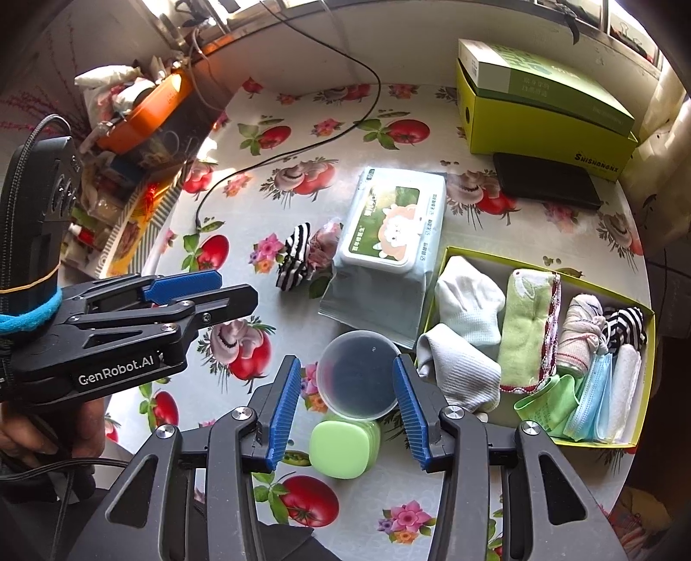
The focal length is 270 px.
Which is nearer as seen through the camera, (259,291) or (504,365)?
(504,365)

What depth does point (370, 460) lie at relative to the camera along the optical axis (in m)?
0.176

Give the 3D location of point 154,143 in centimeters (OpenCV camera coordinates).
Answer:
(-44.8, -35.2, 42.9)

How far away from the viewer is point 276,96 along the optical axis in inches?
17.80

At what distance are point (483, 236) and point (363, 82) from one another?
398 millimetres

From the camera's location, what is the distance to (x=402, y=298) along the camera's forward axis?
0.216m

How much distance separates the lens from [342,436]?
7.09 inches

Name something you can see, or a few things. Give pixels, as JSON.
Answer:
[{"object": "tray", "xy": [648, 367]}]

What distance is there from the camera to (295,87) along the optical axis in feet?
1.437

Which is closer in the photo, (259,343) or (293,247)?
(293,247)

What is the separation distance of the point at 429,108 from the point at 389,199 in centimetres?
28.4

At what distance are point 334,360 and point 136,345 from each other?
150 millimetres

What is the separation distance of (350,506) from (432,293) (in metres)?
0.229

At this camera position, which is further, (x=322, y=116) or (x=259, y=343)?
(x=322, y=116)

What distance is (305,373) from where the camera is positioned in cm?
26.7

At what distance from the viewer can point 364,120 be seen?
38.0 centimetres

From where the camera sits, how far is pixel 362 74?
383 mm

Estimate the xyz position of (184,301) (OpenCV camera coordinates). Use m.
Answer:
(-0.079, 0.004, 0.114)
